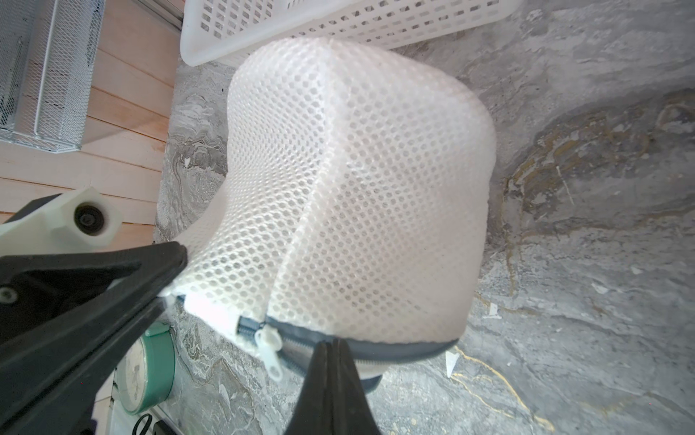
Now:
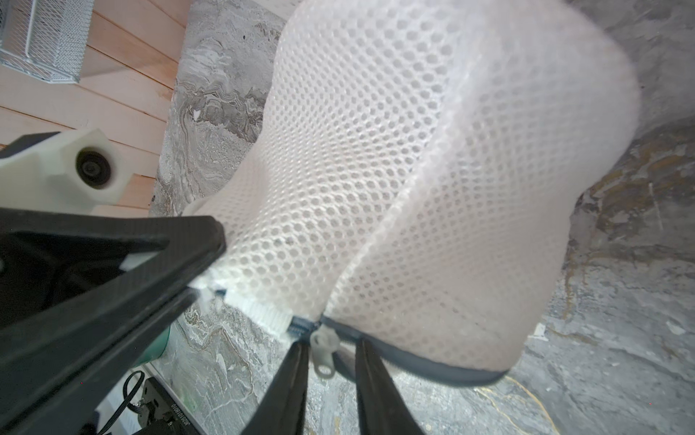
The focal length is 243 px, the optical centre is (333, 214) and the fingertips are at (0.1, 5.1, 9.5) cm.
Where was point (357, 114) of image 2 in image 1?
[282, 145]
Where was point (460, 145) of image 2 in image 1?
[341, 153]
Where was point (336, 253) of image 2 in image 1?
[272, 257]
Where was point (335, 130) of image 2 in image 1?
[270, 161]
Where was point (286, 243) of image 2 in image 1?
[230, 253]
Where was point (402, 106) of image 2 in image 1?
[305, 133]
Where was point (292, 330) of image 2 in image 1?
[242, 332]
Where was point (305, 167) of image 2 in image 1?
[251, 193]
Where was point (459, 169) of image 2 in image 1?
[350, 171]
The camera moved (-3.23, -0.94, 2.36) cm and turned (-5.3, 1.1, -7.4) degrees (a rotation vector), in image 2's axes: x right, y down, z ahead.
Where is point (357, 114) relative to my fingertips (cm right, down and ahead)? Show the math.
In image 1: (282, 145)
Lens distortion: small
Without the rotation = (282, 145) rotated by (5.3, -1.1, 7.4) degrees = (287, 113)
Parallax in x = 287 - 357 = -70 px
Pixels from centre = 287 - 333 = -46 px
Depth = (focal length * move right - pixels from centre * move ahead) / parallax = (243 * (-3.23) - (-46) * 2.36) / (-70) = (-784.89 - (-108.56)) / (-70) = -676.33 / (-70) = 9.7 cm
Right of the camera ~ 1.0 cm
Down from the camera ~ -3.7 cm
From the fingertips = (right, down, depth) - fingertips = (1.0, -3.7, 9.7) - (0.1, 5.1, 9.5) = (0.9, -8.8, 0.2) cm
Between the fingers? no
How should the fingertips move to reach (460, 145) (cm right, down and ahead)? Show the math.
In image 1: (341, 153)
Lens distortion: small
Without the rotation = (341, 153) rotated by (5.3, -1.1, 7.4) degrees = (346, 130)
Parallax in x = 346 - 460 = -114 px
Pixels from centre = 346 - 333 = 13 px
Depth = (focal length * move right - pixels from centre * move ahead) / parallax = (243 * (-3.23) - 13 * 2.36) / (-114) = (-784.89 - 30.68) / (-114) = -815.57 / (-114) = 7.2 cm
Right of the camera = (x - centre x) * depth / focal length = (460 - 333) * 7.2 / 243 = 3.8 cm
Down from the camera = (y - centre y) * depth / focal length = (145 - 214) * 7.2 / 243 = -2.0 cm
From the fingertips = (right, down, depth) - fingertips = (3.8, -2.0, 7.2) - (0.1, 5.1, 9.5) = (3.7, -7.1, -2.3) cm
Between the fingers? no
